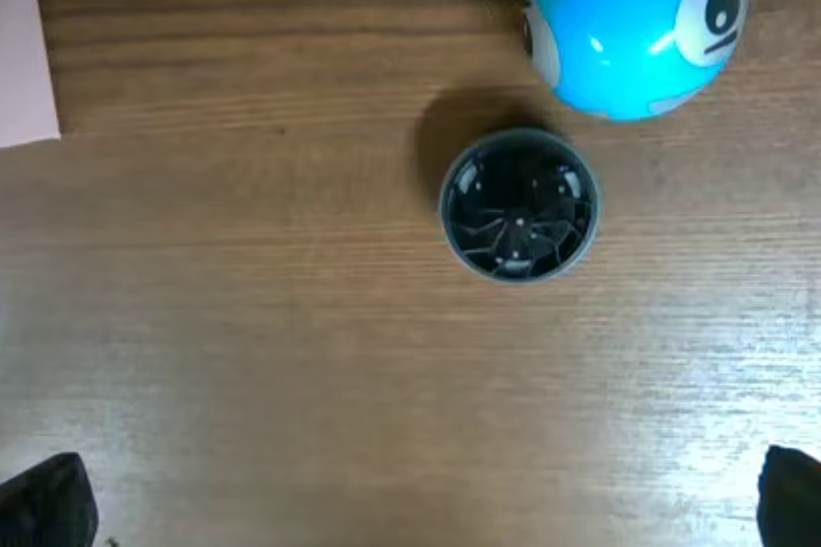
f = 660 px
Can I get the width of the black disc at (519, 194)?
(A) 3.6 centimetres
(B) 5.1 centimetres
(B)
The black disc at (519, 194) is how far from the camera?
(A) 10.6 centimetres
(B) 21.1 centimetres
(B)
